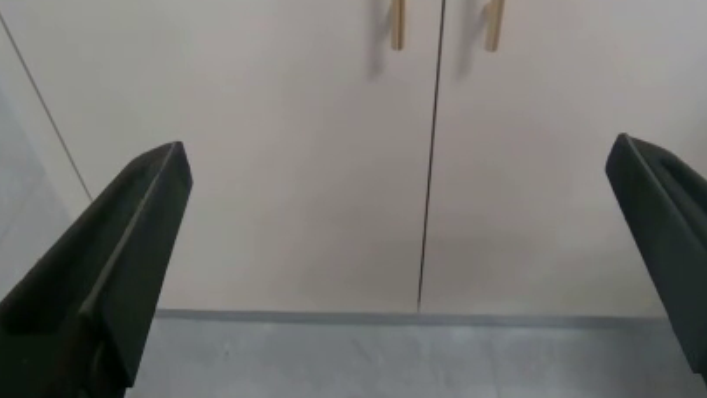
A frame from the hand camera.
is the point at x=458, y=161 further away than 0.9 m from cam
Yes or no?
No.

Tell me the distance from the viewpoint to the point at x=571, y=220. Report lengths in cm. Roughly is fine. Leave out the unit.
61

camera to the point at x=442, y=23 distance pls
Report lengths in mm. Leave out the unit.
444

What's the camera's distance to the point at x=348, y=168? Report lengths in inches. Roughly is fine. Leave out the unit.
22

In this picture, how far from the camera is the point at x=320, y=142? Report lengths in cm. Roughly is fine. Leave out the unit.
53

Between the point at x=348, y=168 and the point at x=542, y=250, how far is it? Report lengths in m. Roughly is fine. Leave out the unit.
0.25

